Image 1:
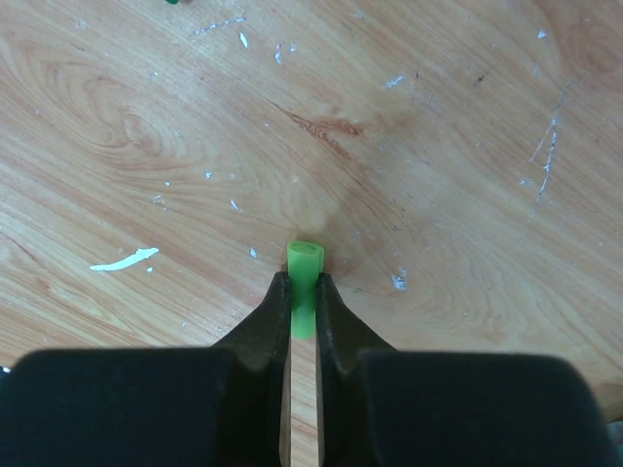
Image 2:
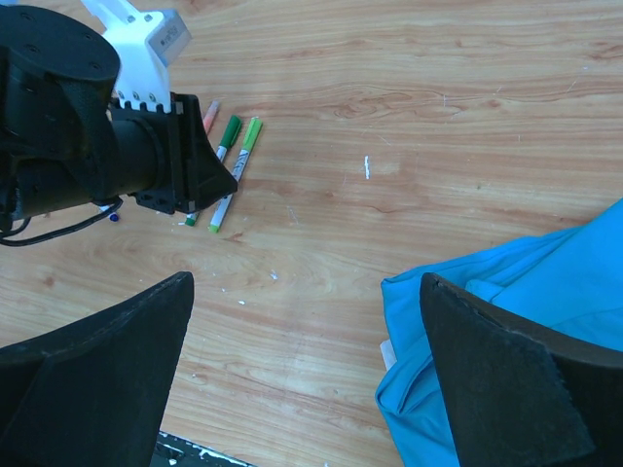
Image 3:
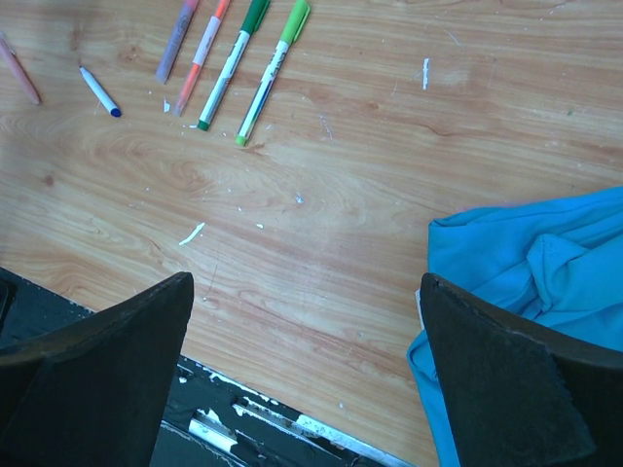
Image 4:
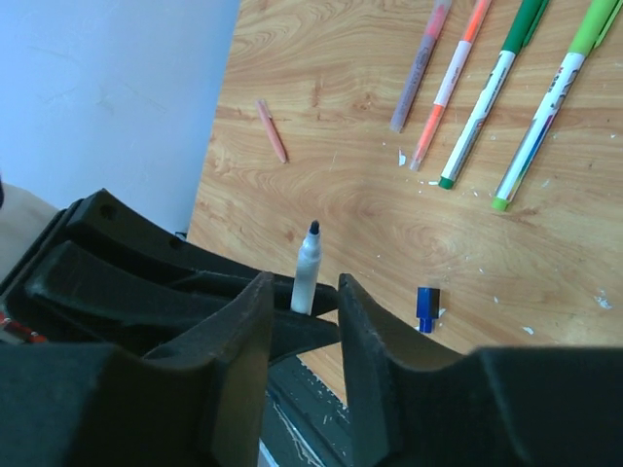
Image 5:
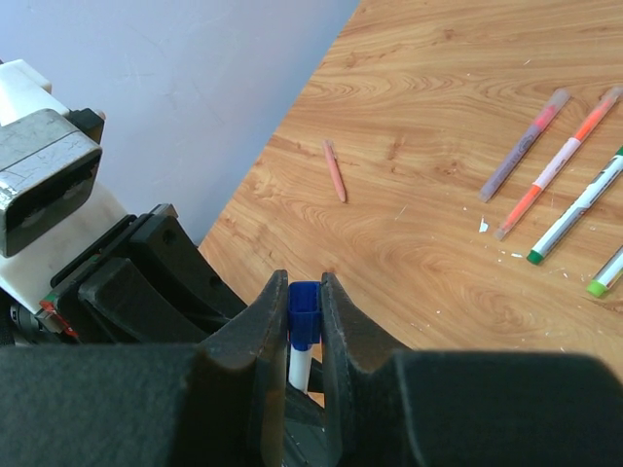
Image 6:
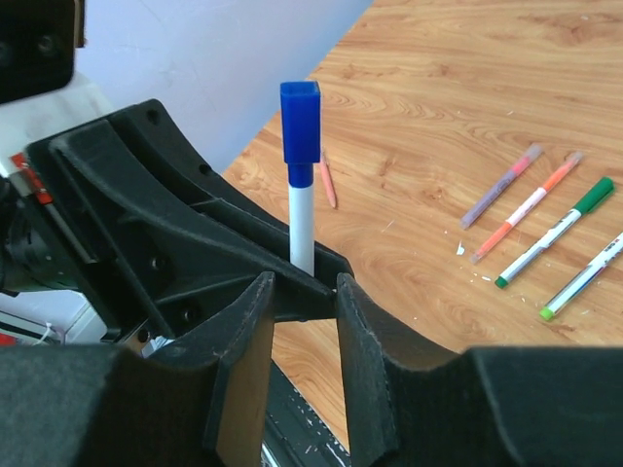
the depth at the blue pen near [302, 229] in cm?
14

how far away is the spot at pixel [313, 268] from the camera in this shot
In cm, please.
16

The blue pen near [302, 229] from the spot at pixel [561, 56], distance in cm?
49

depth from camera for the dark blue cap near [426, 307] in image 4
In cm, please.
27

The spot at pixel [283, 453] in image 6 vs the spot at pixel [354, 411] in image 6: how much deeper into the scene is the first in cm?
29

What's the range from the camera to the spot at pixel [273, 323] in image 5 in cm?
9

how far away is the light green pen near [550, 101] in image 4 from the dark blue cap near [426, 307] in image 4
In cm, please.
15

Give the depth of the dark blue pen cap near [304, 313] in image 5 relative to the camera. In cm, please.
13

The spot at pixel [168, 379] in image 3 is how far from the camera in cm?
13

